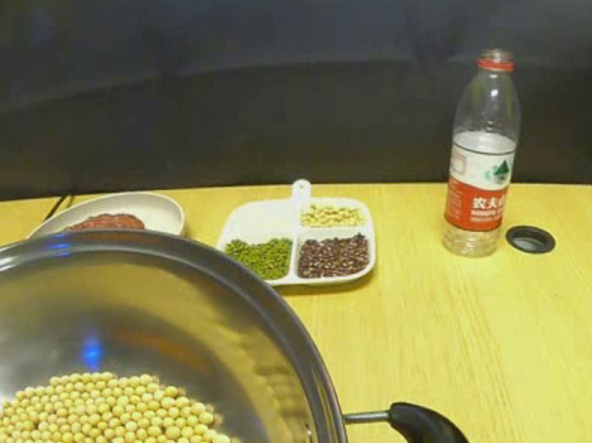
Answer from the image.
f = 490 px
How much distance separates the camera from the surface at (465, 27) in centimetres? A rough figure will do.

51 cm

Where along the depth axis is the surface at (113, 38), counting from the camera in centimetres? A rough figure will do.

57 cm

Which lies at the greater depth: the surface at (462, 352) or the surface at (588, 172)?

the surface at (588, 172)

